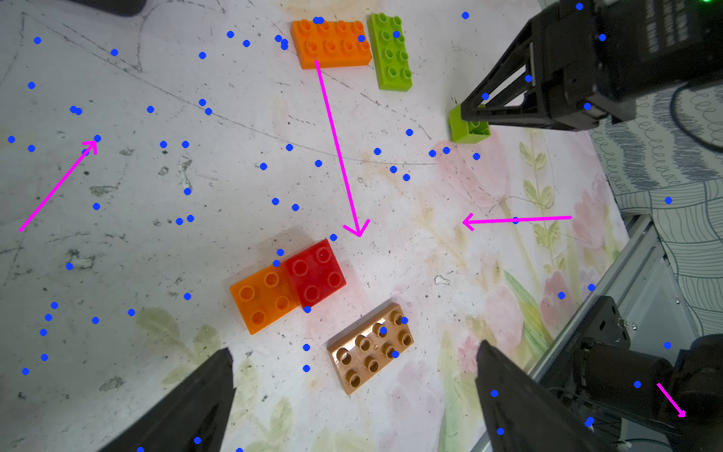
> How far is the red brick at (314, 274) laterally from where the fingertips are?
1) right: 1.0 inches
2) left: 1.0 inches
2) left: 1.0 inches
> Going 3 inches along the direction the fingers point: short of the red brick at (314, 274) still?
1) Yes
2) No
2) No
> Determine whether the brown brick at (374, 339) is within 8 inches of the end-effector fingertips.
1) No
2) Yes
2) Yes
